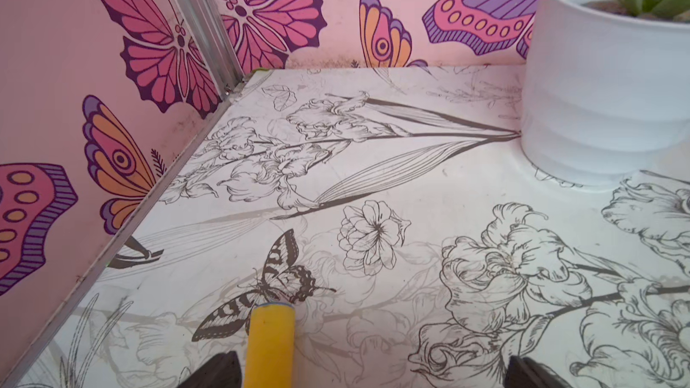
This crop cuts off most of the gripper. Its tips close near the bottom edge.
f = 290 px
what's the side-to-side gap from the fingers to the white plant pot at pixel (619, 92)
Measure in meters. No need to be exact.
Right 0.14 meters

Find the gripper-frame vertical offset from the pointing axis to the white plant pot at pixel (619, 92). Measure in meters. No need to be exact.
Up 0.07 meters

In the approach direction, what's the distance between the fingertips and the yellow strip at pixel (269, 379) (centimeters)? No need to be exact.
3 centimeters

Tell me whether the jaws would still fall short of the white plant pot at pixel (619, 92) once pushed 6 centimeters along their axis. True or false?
True

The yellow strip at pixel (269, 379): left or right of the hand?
Left

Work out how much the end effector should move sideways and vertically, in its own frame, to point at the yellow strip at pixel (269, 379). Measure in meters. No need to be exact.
Left 0.05 meters; down 0.05 meters

